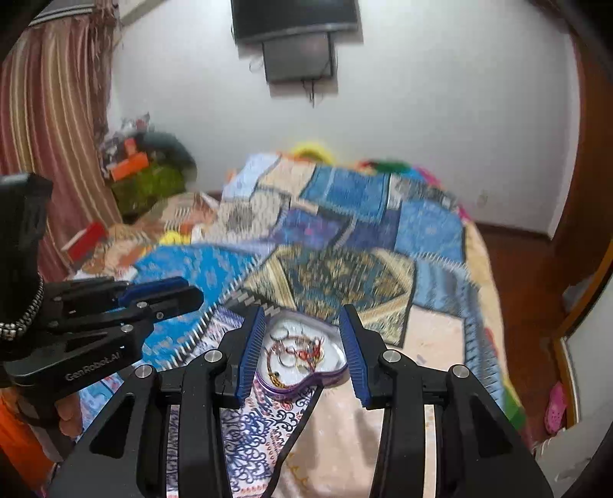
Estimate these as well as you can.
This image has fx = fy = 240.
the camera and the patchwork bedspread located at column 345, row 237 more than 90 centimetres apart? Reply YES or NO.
NO
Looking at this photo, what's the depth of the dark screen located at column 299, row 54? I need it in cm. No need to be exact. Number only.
96
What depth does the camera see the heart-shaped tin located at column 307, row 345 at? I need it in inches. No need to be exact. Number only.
10
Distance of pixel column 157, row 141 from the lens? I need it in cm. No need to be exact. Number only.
129
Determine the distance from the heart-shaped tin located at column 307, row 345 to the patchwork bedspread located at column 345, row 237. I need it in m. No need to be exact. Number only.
0.29
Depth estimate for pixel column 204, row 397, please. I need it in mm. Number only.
55
